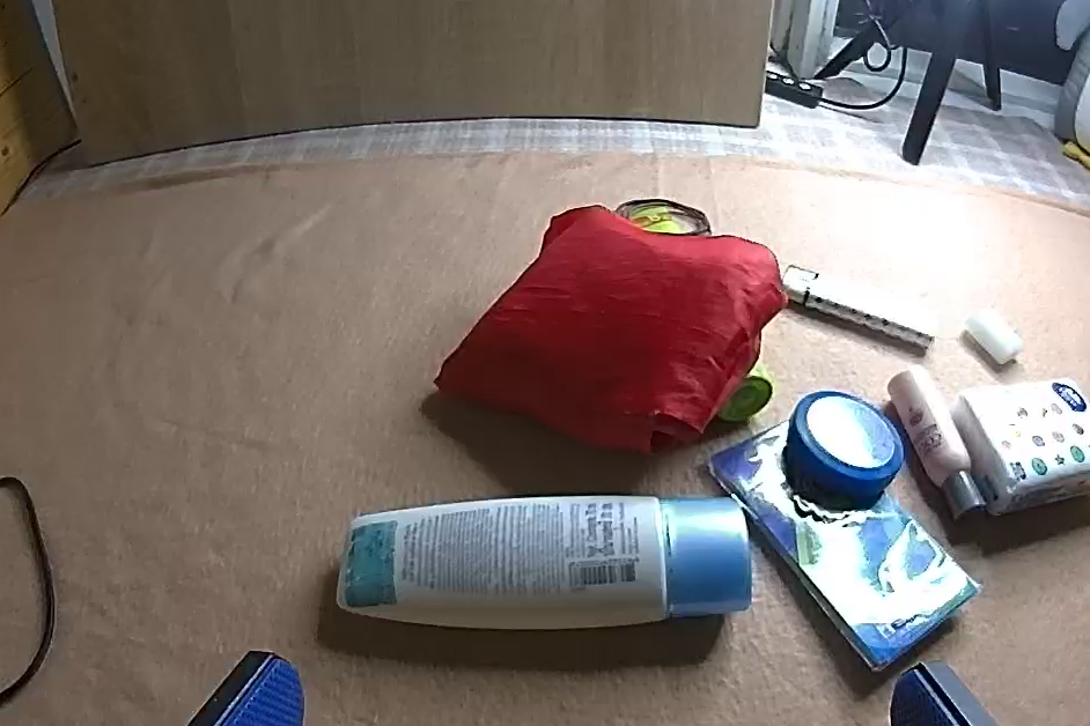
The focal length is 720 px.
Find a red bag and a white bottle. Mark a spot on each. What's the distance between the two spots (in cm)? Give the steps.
Red bag: pixel (624, 336), depth ≈ 26.4 cm
White bottle: pixel (514, 561), depth ≈ 23.3 cm
Gap across the image ≈ 8.7 cm
Depth gap = 26.4 - 23.3 = 3.1 cm
Total distance = √(gap across the image² + depth gap²) = √(8.7² + 3.1²) = 9.2 cm
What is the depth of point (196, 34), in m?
0.40
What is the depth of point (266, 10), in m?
0.39
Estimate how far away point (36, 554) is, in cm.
25.3
